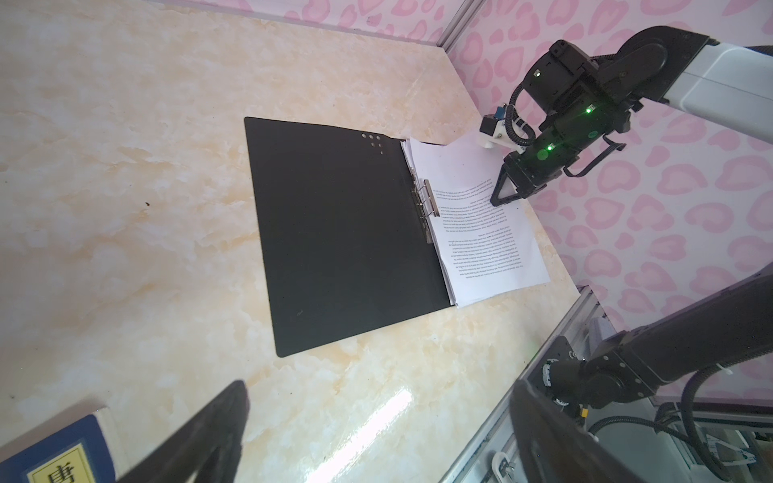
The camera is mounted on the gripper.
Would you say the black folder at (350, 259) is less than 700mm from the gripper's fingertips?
Yes.
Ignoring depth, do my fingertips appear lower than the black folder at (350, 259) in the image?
Yes.
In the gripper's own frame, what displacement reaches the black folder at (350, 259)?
34mm to the left / 104mm down / 269mm forward.
